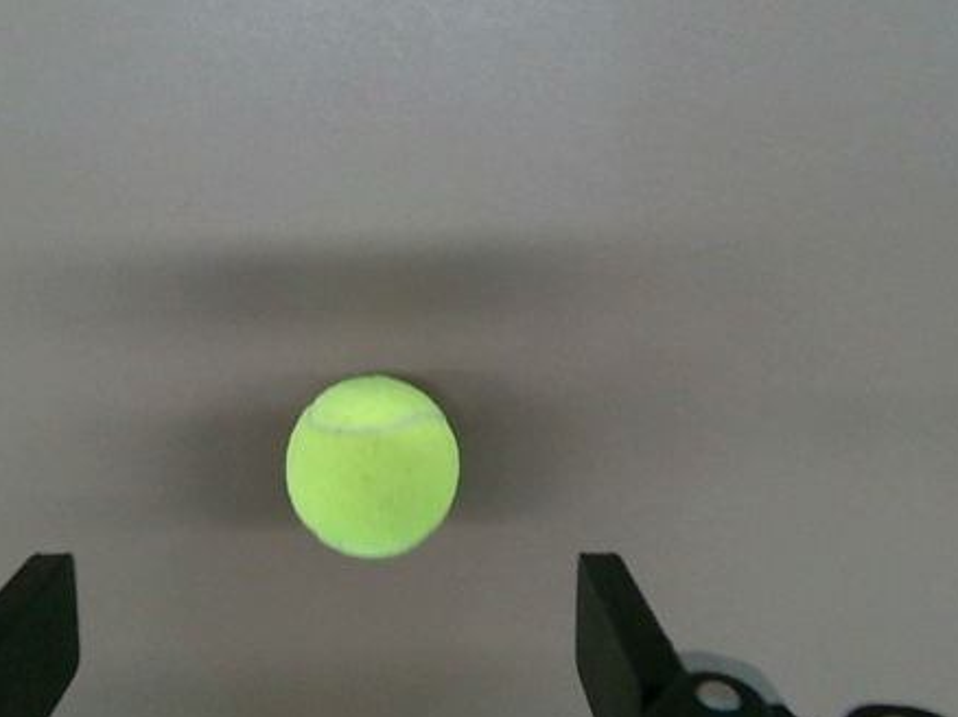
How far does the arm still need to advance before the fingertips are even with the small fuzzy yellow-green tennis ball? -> approx. 80 mm
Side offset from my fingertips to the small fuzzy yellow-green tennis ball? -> right by 7 mm
